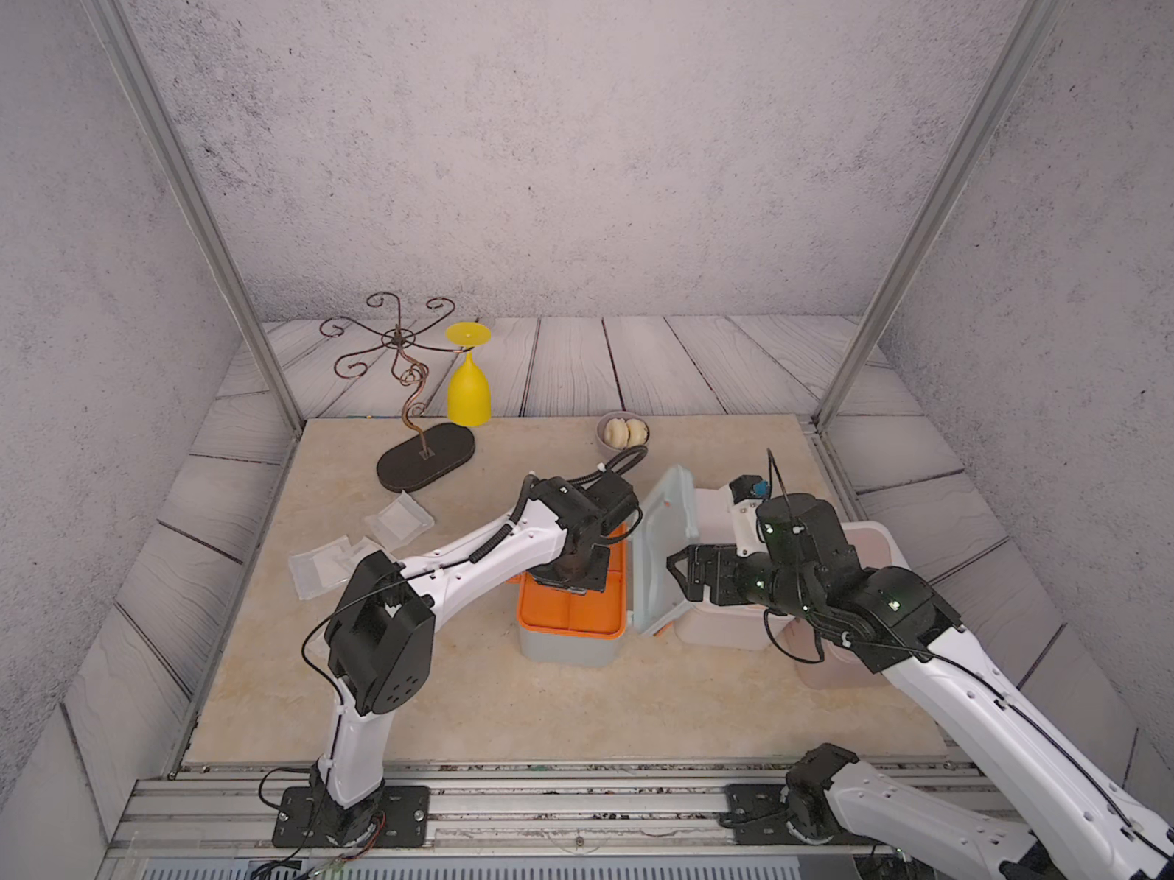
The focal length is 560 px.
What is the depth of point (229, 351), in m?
1.03
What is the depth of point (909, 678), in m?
0.45
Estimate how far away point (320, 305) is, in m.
1.05
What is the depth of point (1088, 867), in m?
0.38
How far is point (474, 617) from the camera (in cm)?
94.0
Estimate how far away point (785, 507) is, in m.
0.54
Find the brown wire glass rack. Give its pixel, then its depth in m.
(407, 459), 1.150 m
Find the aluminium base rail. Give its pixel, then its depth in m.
(542, 810), 0.762 m
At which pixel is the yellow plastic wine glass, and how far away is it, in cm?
(469, 386), 96.5 cm
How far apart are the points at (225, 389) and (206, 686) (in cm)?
50.5
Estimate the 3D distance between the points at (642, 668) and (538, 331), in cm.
64.7
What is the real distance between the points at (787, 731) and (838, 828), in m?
0.19
